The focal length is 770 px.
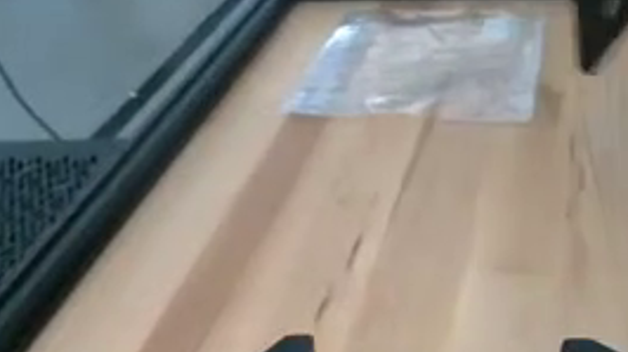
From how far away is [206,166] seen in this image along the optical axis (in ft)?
1.482

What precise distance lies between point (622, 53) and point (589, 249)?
20.4 centimetres

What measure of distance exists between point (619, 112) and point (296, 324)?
236 millimetres

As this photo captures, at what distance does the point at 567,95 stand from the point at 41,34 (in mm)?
2547

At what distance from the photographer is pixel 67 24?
278.1 cm

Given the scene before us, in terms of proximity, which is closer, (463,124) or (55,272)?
(55,272)

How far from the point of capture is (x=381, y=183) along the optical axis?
1.347 ft

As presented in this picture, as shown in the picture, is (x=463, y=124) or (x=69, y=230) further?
(x=463, y=124)

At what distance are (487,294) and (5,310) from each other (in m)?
0.211

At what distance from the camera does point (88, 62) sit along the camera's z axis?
2479 millimetres

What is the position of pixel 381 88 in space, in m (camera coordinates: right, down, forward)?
(0.044, -0.055, 0.499)

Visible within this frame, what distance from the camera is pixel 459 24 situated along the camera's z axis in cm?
56.2

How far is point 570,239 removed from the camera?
34.8cm

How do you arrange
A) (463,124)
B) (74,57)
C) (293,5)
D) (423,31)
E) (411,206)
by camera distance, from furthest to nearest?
(74,57) > (293,5) > (423,31) > (463,124) > (411,206)

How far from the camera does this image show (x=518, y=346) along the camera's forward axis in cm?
29.8

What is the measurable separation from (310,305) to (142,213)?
0.128m

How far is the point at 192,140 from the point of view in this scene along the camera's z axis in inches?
18.84

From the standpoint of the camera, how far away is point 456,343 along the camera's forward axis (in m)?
0.304

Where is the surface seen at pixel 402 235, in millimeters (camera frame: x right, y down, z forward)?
(43, 29, 370)

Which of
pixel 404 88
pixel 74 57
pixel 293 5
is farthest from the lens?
pixel 74 57

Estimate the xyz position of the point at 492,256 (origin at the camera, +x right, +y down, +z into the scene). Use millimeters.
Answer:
(82, 37, 347)

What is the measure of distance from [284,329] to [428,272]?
0.231 ft

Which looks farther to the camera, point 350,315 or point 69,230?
point 69,230
